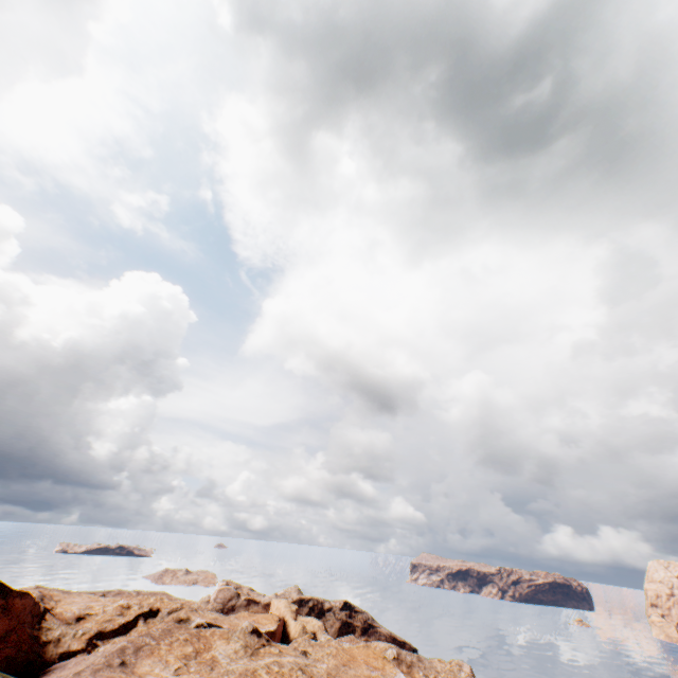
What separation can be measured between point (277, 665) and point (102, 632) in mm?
31701

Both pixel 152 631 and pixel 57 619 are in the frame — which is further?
pixel 57 619

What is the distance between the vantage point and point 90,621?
54.2 meters

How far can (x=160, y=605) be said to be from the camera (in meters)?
63.2

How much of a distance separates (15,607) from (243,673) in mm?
29350

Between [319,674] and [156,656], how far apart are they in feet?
65.3

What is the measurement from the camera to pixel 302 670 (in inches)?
1497

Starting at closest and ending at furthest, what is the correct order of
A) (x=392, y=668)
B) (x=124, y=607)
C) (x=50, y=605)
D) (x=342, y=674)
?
1. (x=342, y=674)
2. (x=392, y=668)
3. (x=50, y=605)
4. (x=124, y=607)

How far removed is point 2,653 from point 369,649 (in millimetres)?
44240

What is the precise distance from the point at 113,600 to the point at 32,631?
2511cm

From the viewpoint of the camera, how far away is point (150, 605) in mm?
61625

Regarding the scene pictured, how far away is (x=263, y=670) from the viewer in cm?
3631

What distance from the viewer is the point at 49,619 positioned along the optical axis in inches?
1972

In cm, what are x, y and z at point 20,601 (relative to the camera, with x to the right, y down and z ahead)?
(-3929, 3236, 4184)

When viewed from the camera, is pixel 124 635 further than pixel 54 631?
Yes

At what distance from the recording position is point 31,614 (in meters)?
44.8

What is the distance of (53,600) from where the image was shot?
5903 cm

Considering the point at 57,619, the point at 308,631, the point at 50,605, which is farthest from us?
the point at 308,631

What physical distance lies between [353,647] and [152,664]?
26.1 meters

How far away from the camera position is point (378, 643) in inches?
2495

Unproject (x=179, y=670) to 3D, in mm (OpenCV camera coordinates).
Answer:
(-18621, 38666, 39594)

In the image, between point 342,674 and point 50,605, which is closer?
point 342,674

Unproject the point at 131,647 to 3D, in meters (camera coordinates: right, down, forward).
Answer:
(-25.09, 37.41, 41.06)
